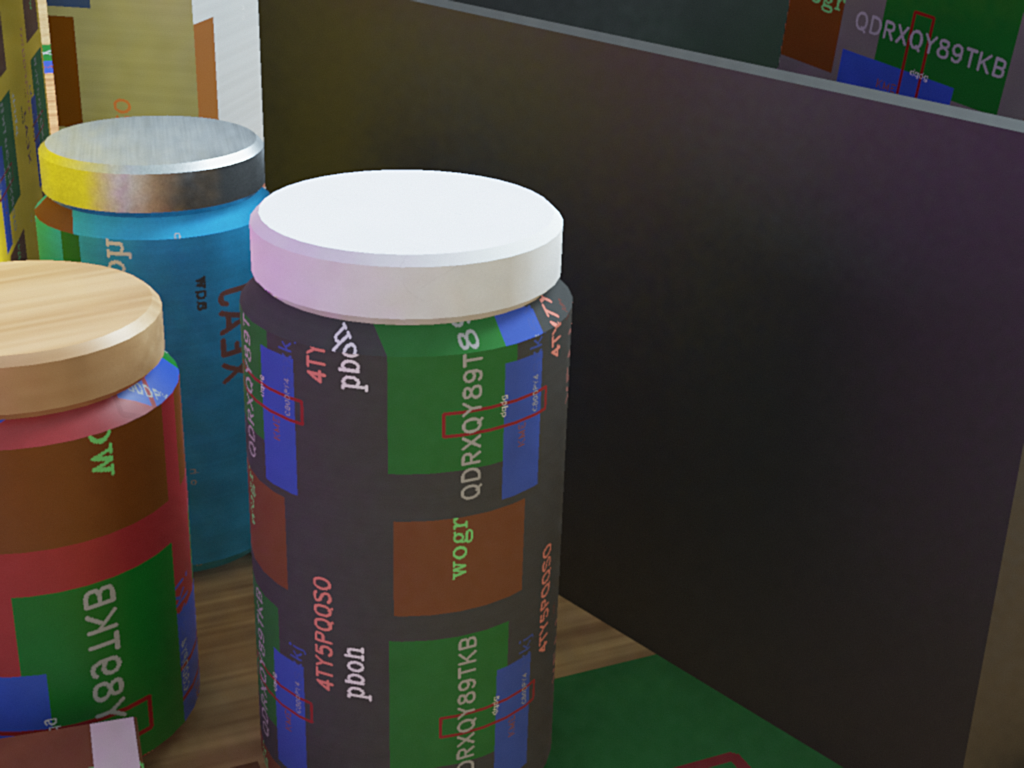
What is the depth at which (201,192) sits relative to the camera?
15.94 inches

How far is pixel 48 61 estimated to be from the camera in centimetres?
118.6

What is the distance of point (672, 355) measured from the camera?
383mm

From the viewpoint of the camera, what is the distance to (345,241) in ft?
0.961

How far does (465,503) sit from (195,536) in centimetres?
16.2

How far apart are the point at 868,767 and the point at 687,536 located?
0.249ft

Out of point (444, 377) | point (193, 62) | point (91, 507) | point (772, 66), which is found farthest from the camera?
point (772, 66)

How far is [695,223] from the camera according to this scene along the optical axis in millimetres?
365

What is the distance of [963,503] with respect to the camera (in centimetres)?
32.4

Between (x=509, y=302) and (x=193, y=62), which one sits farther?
(x=193, y=62)

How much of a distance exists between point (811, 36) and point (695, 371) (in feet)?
0.724

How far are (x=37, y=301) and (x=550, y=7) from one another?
11.49 inches

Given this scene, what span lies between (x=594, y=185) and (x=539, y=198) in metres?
0.066

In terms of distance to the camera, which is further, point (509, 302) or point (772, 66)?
point (772, 66)

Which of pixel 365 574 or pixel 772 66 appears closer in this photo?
pixel 365 574

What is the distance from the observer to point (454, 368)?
0.293 m

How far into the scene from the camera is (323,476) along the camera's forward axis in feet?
0.997

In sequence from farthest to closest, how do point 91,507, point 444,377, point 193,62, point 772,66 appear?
point 772,66
point 193,62
point 91,507
point 444,377

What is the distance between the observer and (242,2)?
0.570m

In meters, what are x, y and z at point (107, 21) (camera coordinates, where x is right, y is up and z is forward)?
(-0.149, 0.134, 0.532)

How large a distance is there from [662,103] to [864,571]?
12.6cm

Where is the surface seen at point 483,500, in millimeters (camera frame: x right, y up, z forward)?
(-6, -25, 308)

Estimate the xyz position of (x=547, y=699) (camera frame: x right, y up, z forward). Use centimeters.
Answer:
(0.9, -7.7, 35.2)
